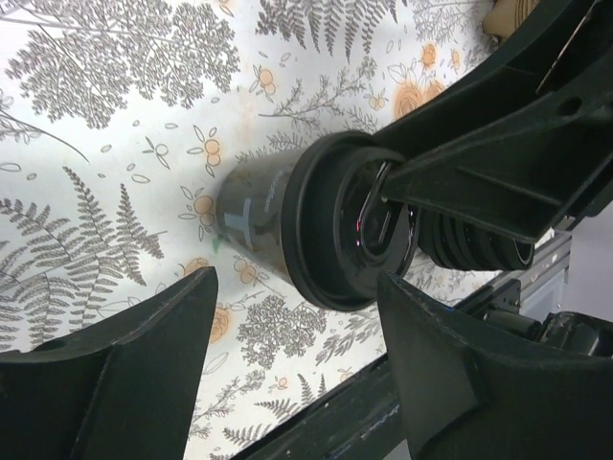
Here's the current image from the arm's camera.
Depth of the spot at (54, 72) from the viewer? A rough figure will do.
181 mm
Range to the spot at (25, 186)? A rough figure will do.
182 mm
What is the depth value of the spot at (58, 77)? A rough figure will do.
182 mm
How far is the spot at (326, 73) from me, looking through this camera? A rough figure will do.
279 mm
